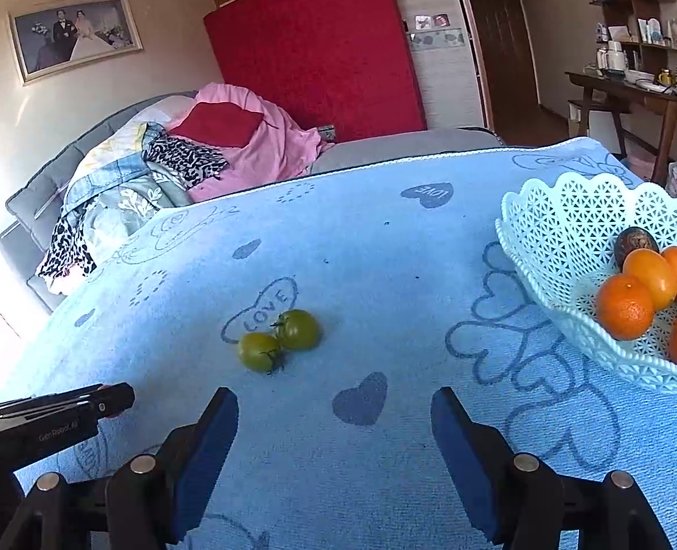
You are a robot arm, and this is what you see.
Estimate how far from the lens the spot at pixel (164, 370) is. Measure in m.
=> 0.251
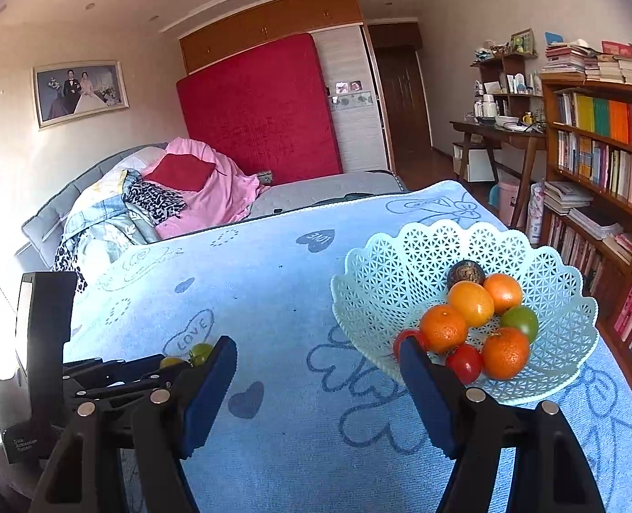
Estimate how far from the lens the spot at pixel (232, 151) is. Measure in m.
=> 3.023
